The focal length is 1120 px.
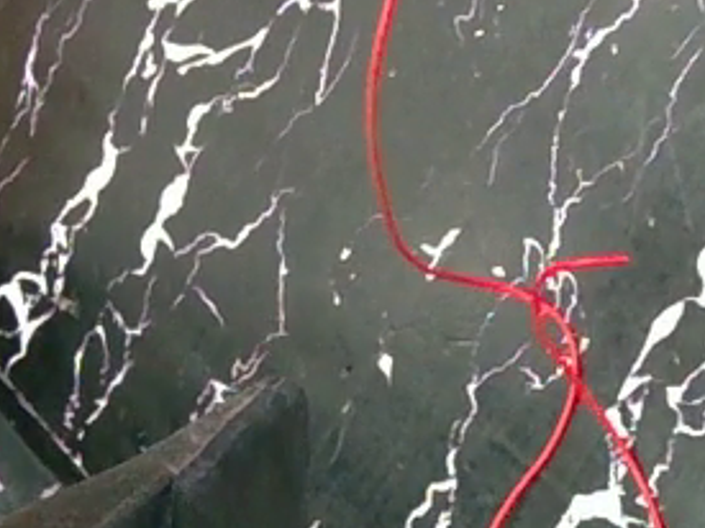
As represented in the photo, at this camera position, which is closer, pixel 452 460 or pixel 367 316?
pixel 452 460

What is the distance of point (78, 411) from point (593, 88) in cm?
20.3

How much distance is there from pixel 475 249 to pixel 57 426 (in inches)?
6.54

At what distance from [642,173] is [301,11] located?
0.124 metres

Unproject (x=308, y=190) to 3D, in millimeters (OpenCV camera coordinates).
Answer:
(-11, -21, 334)

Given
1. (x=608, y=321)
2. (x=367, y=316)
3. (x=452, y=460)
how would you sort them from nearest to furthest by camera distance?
(x=608, y=321)
(x=452, y=460)
(x=367, y=316)

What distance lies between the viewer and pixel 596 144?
0.916 ft

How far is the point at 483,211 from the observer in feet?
0.977

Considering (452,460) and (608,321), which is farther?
(452,460)

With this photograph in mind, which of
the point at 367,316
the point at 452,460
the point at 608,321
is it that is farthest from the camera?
the point at 367,316

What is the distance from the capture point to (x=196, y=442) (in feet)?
0.397

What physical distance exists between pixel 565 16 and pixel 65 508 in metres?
0.219

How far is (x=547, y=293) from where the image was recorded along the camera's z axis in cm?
28.3

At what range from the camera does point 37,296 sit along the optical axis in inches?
15.78

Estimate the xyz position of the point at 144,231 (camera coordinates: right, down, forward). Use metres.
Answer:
(-0.063, -0.010, 0.373)

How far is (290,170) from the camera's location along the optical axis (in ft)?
1.114

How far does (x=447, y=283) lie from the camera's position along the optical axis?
0.303 m

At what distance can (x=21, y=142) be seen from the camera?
41.3 centimetres

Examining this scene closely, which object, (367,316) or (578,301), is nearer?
(578,301)

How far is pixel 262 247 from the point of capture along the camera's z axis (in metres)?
0.343

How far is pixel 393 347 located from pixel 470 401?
2.9 cm

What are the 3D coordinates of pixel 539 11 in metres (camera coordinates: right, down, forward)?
(0.050, -0.067, 0.293)

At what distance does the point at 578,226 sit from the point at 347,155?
0.078 m
